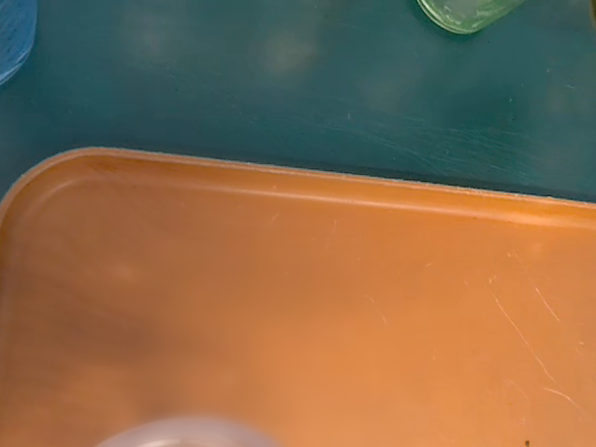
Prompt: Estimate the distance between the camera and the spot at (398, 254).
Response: Approximately 27.9 centimetres.

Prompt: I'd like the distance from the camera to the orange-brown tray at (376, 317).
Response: 27.0 centimetres.

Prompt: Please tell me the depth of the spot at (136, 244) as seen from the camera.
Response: Depth: 25.0 centimetres.

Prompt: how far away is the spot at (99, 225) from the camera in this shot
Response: The depth is 24.9 centimetres.

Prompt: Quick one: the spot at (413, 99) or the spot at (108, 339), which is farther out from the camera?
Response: The spot at (413, 99) is the more distant one.

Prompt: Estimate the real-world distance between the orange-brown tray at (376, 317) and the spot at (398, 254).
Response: My estimate is 2.9 centimetres.

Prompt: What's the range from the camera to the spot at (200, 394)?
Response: I'd say 24.4 centimetres.

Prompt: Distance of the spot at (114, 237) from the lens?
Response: The camera is 24.9 centimetres from the spot at (114, 237).

